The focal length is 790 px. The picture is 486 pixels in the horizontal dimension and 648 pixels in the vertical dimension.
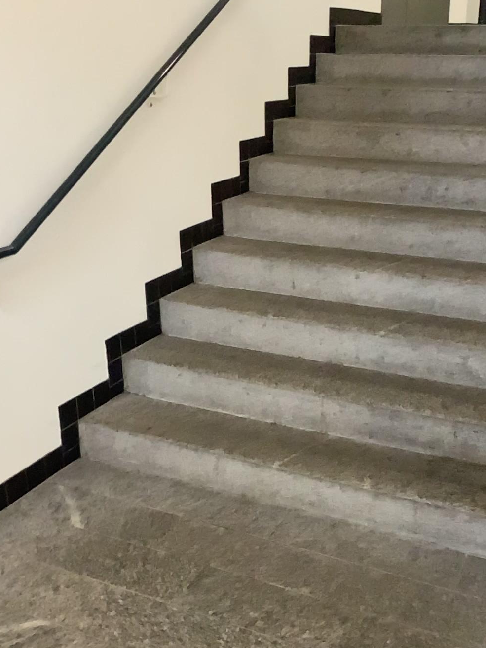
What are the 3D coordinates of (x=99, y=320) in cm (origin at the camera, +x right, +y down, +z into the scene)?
(-56, -1, 314)

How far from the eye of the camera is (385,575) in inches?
91.8

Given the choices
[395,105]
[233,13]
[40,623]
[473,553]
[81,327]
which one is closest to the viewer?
[40,623]

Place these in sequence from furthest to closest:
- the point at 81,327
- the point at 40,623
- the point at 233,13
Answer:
the point at 233,13 → the point at 81,327 → the point at 40,623

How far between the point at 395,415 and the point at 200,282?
3.94 feet

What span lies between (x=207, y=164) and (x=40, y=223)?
1.23 meters

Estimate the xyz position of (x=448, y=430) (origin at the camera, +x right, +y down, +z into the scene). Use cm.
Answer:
(71, 37, 269)

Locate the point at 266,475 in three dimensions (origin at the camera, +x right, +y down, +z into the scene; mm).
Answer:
(82, 524, 2709)

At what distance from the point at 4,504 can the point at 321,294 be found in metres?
1.49

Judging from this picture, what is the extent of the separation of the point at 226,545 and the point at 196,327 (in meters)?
1.07

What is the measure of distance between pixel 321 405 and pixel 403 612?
90 cm

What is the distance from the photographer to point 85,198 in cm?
291

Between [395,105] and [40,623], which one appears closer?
[40,623]

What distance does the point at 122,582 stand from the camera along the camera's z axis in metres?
2.33

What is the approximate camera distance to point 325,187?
385 cm

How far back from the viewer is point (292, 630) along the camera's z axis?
83.1 inches

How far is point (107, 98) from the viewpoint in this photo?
297 centimetres

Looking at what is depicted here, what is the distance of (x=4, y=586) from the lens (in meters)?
2.32

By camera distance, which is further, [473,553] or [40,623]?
[473,553]

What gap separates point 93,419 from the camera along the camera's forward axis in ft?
10.1

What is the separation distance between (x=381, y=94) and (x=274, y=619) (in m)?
3.15

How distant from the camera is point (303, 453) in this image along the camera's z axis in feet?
9.07

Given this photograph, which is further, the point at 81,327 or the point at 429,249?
the point at 429,249
